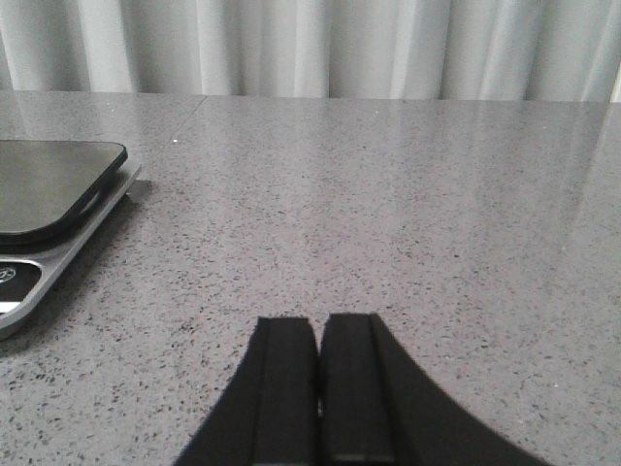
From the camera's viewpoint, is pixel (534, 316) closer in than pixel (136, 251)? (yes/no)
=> Yes
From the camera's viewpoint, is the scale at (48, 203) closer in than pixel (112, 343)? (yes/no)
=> No
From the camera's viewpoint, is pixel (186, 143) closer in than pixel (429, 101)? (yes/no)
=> Yes
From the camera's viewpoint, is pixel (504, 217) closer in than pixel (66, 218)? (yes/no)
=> No
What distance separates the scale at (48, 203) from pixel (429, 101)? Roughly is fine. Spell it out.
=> Five hundred thirteen millimetres
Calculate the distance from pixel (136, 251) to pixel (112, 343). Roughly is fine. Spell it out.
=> Eighty-six millimetres
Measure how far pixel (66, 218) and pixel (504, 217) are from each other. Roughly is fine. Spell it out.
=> Two hundred ninety millimetres
